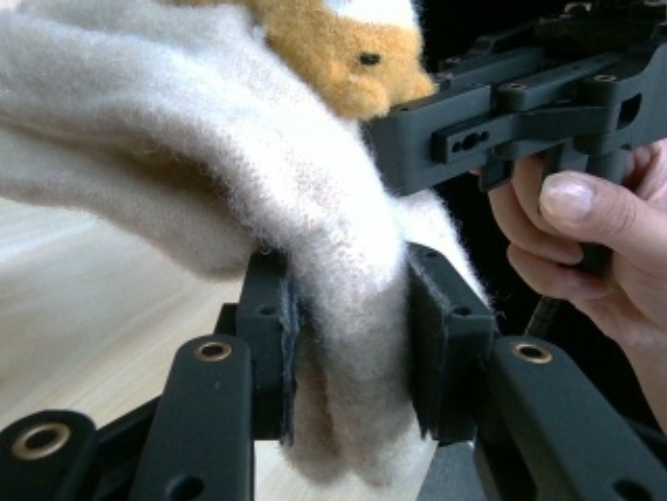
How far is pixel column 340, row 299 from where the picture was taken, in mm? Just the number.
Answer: 86
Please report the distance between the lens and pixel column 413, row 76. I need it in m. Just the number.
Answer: 0.122
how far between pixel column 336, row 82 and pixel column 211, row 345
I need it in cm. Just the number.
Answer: 5.9
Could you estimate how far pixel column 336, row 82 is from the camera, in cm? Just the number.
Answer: 9.4
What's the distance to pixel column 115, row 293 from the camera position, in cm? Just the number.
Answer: 25.6
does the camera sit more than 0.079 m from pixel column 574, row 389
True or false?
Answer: false
